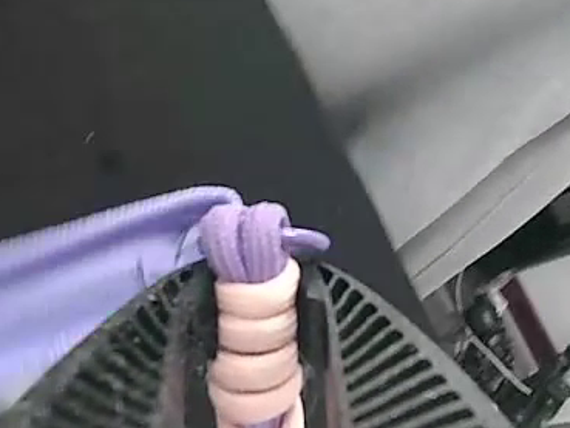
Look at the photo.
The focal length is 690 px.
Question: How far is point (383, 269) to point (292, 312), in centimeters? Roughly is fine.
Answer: 41

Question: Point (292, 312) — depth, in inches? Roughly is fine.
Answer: 5

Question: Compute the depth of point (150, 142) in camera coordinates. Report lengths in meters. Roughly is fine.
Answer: 0.44

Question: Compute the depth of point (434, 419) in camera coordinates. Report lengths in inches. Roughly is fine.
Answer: 4

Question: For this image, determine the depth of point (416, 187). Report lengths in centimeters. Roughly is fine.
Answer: 67

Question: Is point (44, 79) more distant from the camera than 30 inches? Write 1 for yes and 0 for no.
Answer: 0

